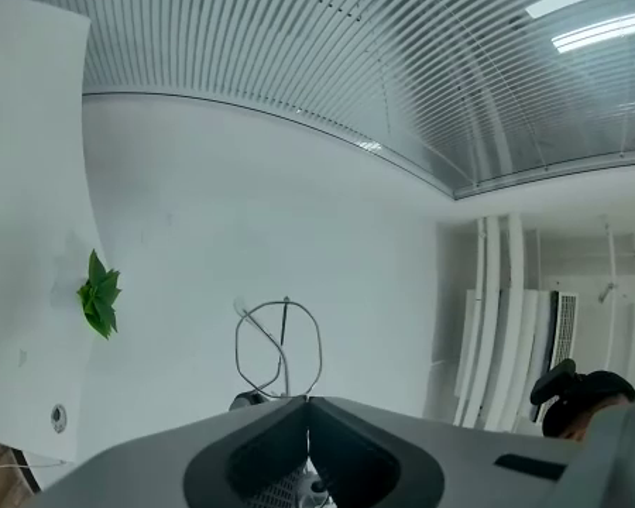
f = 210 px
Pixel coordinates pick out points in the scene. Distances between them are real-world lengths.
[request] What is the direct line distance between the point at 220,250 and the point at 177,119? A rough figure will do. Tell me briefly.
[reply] 41 cm or so.
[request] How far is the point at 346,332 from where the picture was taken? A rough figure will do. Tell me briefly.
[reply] Roughly 63 cm from the viewpoint.
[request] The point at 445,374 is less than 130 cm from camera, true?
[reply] Yes
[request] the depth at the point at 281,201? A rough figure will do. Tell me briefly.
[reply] 63 cm, roughly.
